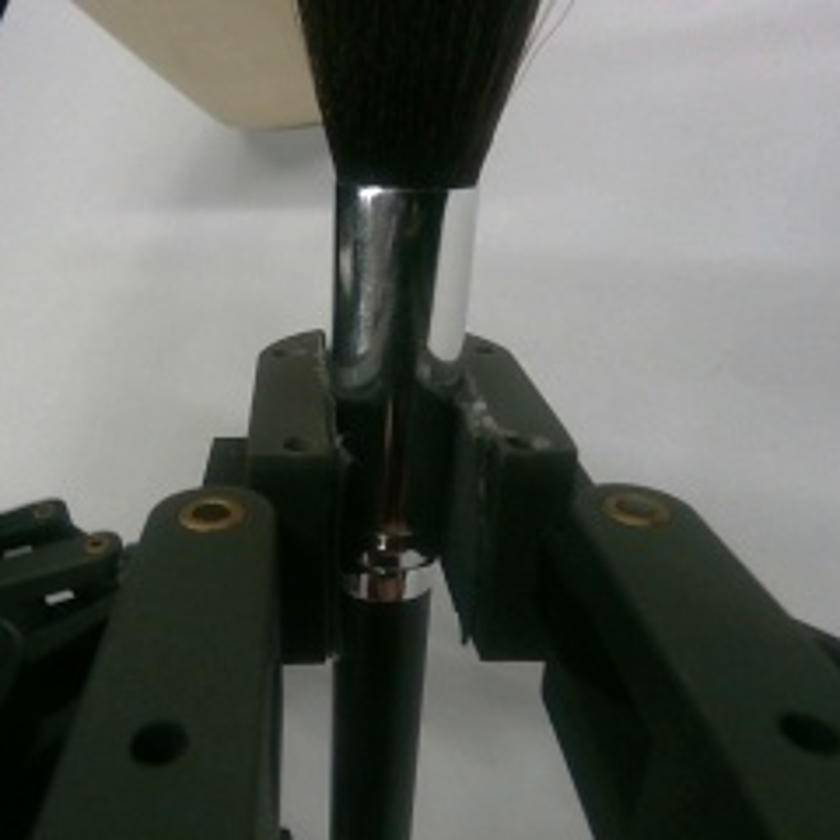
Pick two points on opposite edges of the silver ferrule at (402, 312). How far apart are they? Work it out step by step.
Physical size ≈ 2.2 cm
Edge pixels: (400, 388), (406, 189)
Size in pixels = √((406 − 400)² + (388 − 189)²) = 199 px
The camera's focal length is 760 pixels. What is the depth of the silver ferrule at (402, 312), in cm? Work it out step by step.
Depth = focal length × physical size / size in pixels = 760 × 2.2 / 199 = 8.4 cm
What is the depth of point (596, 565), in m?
0.069
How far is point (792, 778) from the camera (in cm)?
4.5
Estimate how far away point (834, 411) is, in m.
0.143
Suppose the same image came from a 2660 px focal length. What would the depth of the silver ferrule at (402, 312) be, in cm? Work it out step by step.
Depth = focal length × physical size / size in pixels = 2660 × 2.2 / 199 = 29.4 cm
